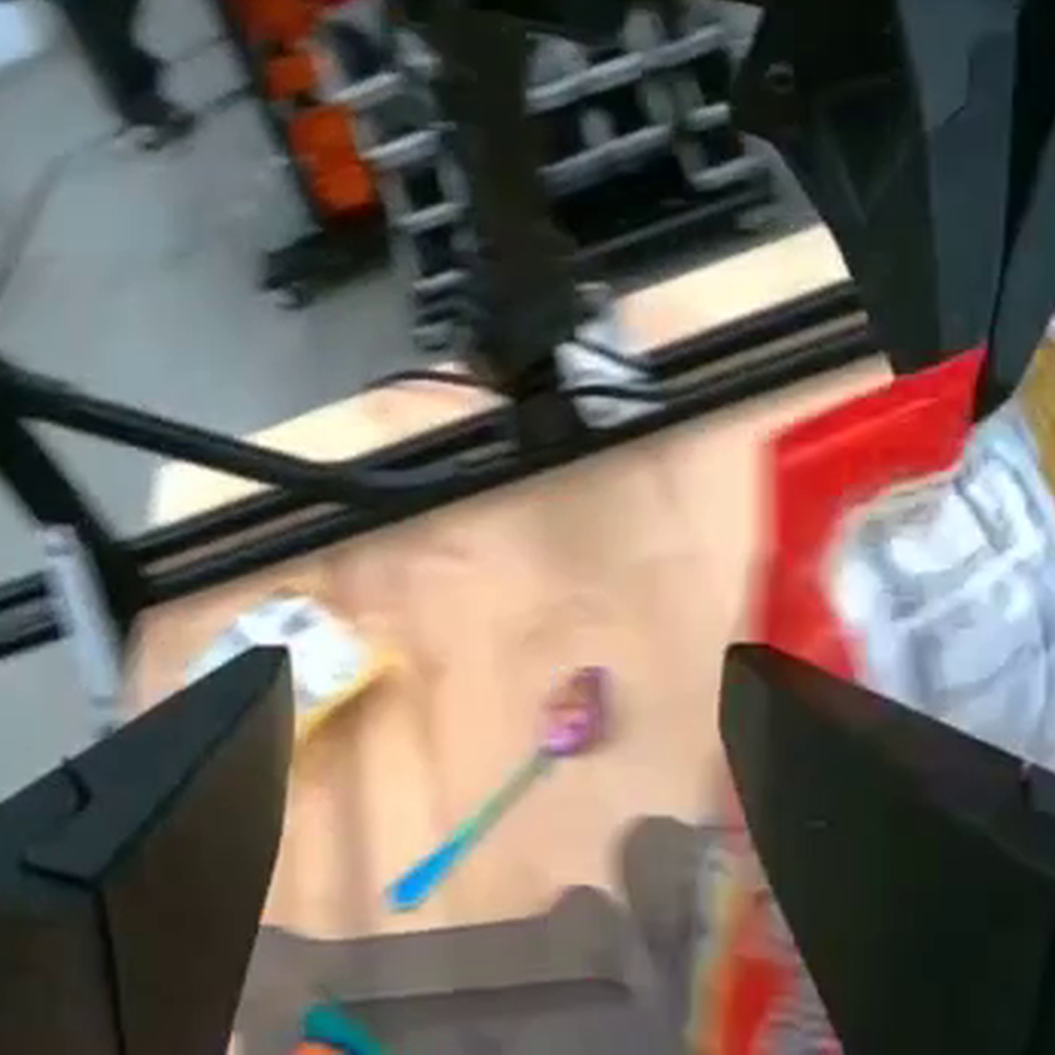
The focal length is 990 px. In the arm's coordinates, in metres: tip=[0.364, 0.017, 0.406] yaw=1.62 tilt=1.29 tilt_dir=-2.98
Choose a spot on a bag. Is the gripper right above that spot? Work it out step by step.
Bag: pixel (953, 612)
Spot straight below the gripper: below the picture
Error right in the picture ≈ 0.052 m
Error up in the picture ≈ 0.014 m
Picture right, in the arm's axes = (cos(yaw), sin(yaw)) = (cos(1.62), sin(1.62)) = (-0.049, 0.999)
Picture up, in the arm's axes = (-sin(yaw), cos(yaw)) = (-0.999, -0.049)
Move = error right * picture right + error up * picture up = 0.052 * (-0.049, 0.999) + 0.014 * (-0.999, -0.049) = (-0.017, 0.051) m
New position = tip + move = (0.364, 0.017) + (-0.017, 0.051) = (0.347, 0.068) m
Distance to move = sqrt((-0.017)^2 + 0.051^2) = 0.054 m
Lined up (within 0.02 m)? 0.054 >= 0.02, so no
